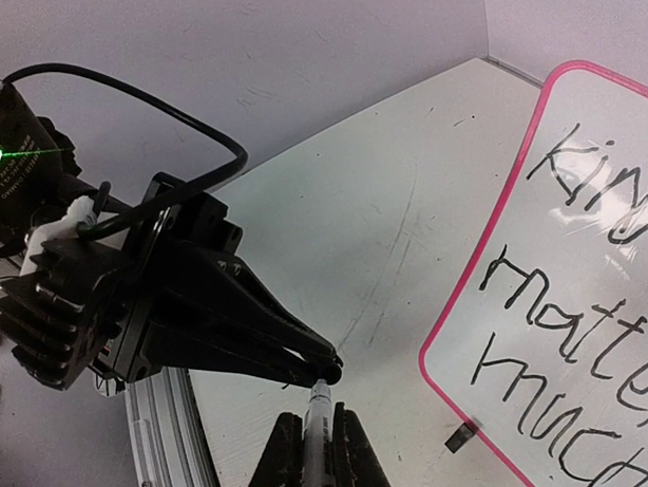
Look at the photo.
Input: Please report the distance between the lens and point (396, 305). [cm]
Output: 39.0
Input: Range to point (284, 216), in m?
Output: 0.528
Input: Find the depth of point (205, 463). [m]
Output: 0.335
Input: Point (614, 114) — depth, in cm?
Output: 15.4
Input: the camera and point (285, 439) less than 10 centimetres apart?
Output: yes
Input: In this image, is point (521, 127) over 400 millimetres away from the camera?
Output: yes
